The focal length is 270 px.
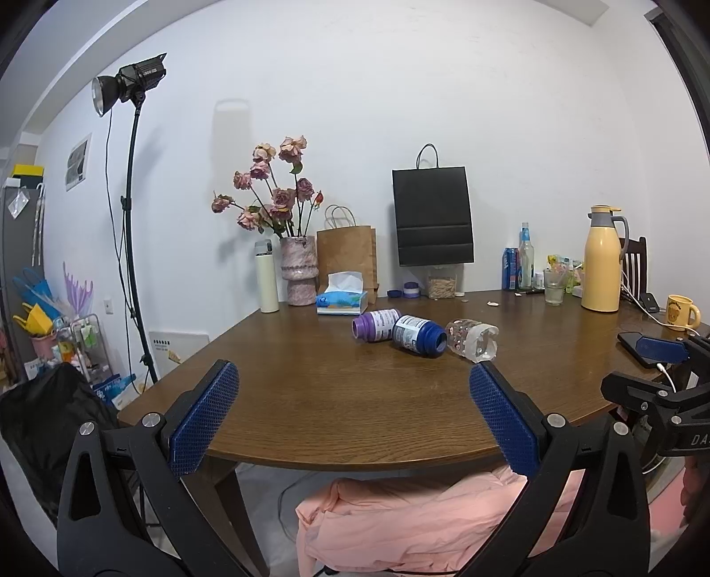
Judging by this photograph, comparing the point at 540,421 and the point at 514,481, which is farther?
the point at 514,481

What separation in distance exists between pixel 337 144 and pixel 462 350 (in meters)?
0.84

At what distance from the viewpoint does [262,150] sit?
0.75m

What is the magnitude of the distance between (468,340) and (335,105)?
3.142 feet

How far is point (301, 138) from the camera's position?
0.68 meters

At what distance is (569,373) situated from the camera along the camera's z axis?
31.9 cm

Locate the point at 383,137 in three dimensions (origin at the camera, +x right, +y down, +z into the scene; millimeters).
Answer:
(114, -544, 915)

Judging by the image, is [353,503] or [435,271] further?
[435,271]

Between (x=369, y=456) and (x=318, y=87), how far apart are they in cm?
117.6

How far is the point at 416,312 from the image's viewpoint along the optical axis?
2.530 feet

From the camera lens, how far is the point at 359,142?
3.034 feet

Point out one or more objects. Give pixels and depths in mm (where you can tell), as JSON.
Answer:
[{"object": "white flask", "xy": [266, 278], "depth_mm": 845}, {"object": "blue bottle", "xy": [419, 335], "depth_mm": 464}, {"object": "brown table", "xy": [311, 391], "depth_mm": 385}, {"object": "purple bottle", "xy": [376, 325], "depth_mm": 548}, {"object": "yellow jug", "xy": [603, 262]}, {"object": "tissue box", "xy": [342, 302], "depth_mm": 775}]

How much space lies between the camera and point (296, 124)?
92.7 centimetres

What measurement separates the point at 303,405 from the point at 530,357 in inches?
15.54

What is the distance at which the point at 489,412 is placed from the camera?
0.09m

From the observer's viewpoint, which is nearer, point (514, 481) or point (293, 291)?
point (514, 481)

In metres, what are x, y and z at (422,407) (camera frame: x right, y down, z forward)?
(0.091, 0.162, 0.324)

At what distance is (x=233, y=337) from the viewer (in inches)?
24.72
